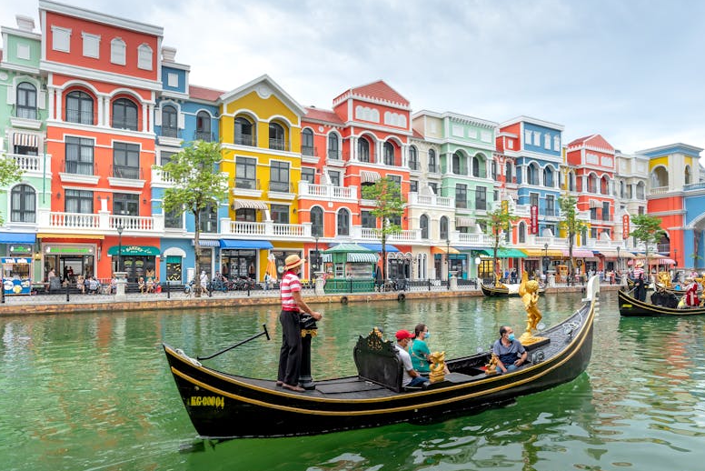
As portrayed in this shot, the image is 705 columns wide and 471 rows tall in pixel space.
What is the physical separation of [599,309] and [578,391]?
1851 centimetres

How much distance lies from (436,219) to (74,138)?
26.5 metres

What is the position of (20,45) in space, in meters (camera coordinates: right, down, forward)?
(-18.77, -10.68, 27.64)

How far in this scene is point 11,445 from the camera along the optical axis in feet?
19.5

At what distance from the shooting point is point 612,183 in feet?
194

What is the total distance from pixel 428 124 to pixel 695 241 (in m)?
34.8

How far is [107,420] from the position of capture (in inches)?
274

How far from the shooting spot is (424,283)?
113ft

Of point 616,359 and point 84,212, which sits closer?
point 616,359

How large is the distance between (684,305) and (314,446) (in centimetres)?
2240

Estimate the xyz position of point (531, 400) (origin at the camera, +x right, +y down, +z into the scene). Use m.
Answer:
(3.03, 2.82, 8.68)

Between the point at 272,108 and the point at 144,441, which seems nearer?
the point at 144,441

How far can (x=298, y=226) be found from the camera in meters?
34.0

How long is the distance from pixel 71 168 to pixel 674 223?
2351 inches

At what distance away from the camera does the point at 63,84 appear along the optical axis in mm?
27747

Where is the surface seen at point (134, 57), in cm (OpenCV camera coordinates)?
(-1330, -1073, 3019)

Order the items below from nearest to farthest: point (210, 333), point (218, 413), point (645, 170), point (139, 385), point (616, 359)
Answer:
1. point (218, 413)
2. point (139, 385)
3. point (616, 359)
4. point (210, 333)
5. point (645, 170)

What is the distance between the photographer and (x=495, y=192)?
48276 millimetres

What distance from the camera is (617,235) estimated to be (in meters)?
57.3

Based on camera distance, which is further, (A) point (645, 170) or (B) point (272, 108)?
(A) point (645, 170)

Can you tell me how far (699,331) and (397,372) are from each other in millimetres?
15199

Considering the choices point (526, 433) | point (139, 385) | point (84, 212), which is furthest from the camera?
point (84, 212)

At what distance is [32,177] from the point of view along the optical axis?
26.4m
